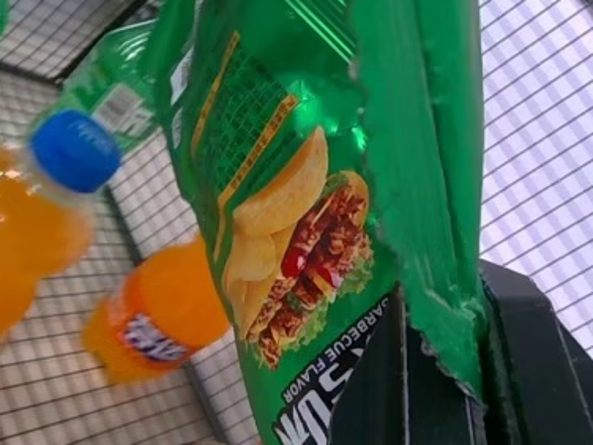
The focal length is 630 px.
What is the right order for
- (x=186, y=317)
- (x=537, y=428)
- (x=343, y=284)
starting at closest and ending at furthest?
(x=537, y=428) < (x=343, y=284) < (x=186, y=317)

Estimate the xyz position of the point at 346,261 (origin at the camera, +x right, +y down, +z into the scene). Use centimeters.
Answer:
(0.9, 0.7, 10.8)

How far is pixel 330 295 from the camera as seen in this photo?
11.1 centimetres

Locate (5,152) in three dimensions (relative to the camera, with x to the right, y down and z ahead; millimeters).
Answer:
(-106, -26, 236)

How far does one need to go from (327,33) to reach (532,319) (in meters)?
0.065

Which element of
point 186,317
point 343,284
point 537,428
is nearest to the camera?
point 537,428

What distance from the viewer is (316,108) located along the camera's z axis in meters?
0.115

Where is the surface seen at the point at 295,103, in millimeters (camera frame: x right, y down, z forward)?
(0, -23, 119)

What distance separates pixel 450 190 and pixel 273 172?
6.6 centimetres

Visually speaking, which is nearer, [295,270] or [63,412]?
[295,270]

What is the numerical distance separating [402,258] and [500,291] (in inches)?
0.64

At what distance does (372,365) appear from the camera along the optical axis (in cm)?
6.7

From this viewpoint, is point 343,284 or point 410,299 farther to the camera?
point 343,284

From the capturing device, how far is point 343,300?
0.109 meters

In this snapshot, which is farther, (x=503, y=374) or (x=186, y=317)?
(x=186, y=317)

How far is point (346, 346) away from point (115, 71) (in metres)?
0.318

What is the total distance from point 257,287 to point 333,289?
0.026 m

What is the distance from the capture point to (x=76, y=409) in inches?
14.85

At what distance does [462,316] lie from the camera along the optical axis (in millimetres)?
68

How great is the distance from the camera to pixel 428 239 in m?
0.065

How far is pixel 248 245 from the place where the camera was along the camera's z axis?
13.5 centimetres

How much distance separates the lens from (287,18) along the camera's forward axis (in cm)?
11.5

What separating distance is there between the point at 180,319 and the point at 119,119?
5.31 inches
